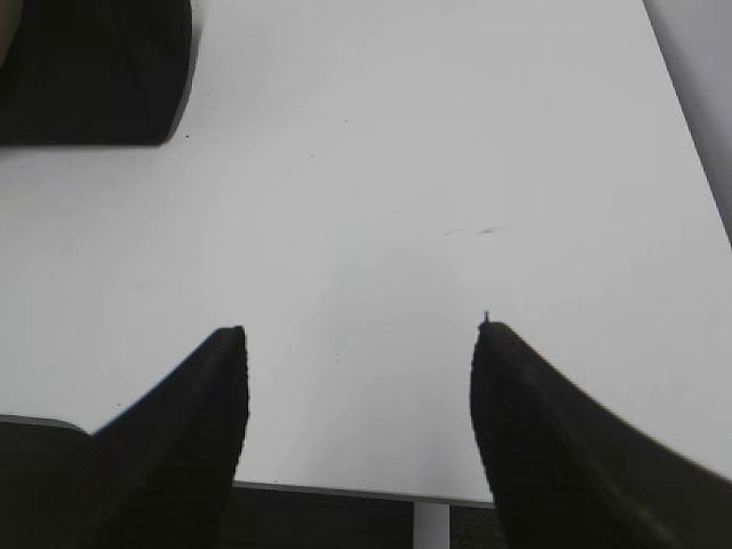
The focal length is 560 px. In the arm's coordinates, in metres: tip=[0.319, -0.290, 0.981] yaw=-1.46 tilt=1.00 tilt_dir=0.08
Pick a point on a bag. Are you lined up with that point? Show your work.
Bag: pixel (98, 68)
Where the gripper would land if lowered vertically: (338, 517)
Offset right in the picture ≈ -0.158 m
Offset up in the picture ≈ 0.258 m
Picture right, in the arm's axes = (cos(yaw), sin(yaw)) = (cos(-1.46), sin(-1.46)) = (0.111, -0.994)
Picture up, in the arm's axes = (-sin(yaw), cos(yaw)) = (0.994, 0.111)
Move = offset right × picture right + offset up × picture up = -0.158 × (0.111, -0.994) + 0.258 × (0.994, 0.111) = (0.239, 0.186) m
New position = tip + move = (0.319, -0.290) + (0.239, 0.186) = (0.558, -0.104) m
Length of the move = √(0.239² + 0.186²) = 0.303 m
Lined up (within 0.02 m)? 0.303 ≥ 0.02, so no
